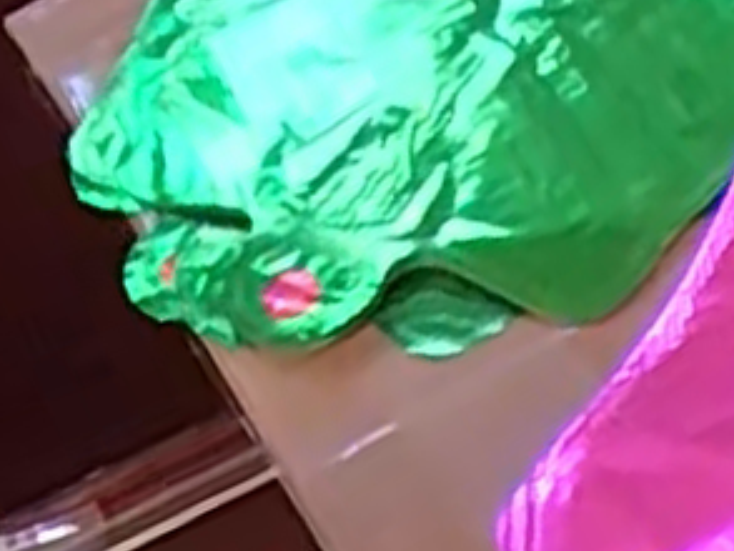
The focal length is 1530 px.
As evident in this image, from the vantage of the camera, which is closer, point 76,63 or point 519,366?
point 519,366

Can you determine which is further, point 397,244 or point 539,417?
point 397,244

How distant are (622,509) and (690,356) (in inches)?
1.97

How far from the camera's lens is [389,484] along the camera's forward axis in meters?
0.375

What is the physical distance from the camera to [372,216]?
0.429m

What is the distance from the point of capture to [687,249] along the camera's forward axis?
0.405 m

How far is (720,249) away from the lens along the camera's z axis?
40.2 centimetres

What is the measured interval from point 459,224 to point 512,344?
1.70 inches

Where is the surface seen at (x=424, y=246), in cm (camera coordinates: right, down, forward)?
(1.6, -0.8, 42.0)

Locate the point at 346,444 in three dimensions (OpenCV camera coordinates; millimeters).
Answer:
(-5, 42, 383)

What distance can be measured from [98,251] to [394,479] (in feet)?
0.413

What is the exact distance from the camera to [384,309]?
410 mm

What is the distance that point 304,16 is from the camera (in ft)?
1.675

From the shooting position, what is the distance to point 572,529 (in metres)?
0.352

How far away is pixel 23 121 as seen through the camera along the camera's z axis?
49.3 centimetres

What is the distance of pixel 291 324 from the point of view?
1.345 feet

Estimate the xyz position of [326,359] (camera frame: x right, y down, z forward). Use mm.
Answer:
(-10, 22, 405)

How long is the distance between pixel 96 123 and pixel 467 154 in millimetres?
118

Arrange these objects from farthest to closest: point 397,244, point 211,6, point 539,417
1. point 211,6
2. point 397,244
3. point 539,417

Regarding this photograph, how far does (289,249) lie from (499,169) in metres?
0.063

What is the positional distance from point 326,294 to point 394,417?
0.134 ft

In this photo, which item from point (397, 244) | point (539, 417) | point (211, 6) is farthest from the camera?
point (211, 6)
